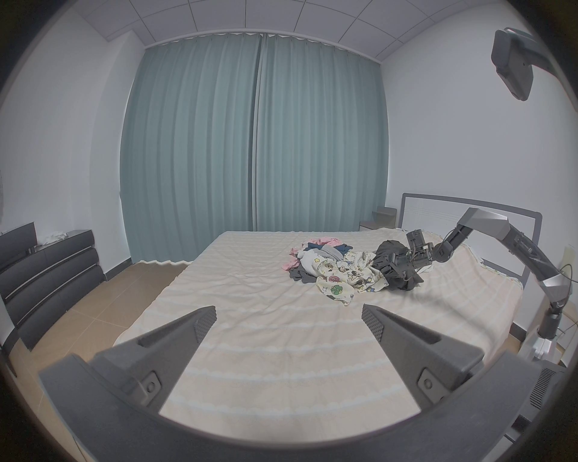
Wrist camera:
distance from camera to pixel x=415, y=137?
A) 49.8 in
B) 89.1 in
A
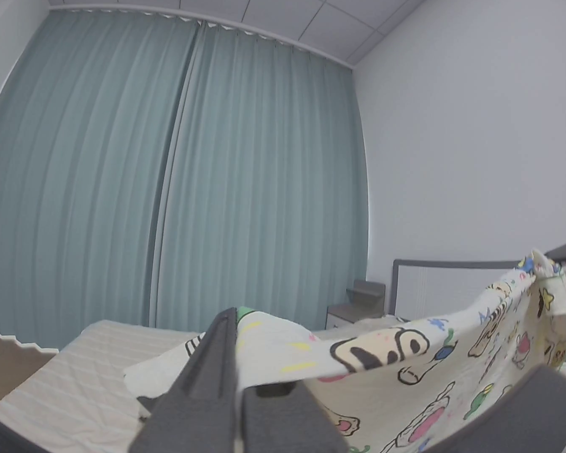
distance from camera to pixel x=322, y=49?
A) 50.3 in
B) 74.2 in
B
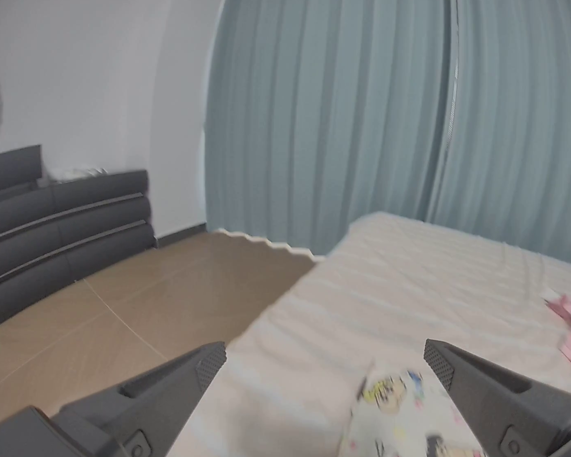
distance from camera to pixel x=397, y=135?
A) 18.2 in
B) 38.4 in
B
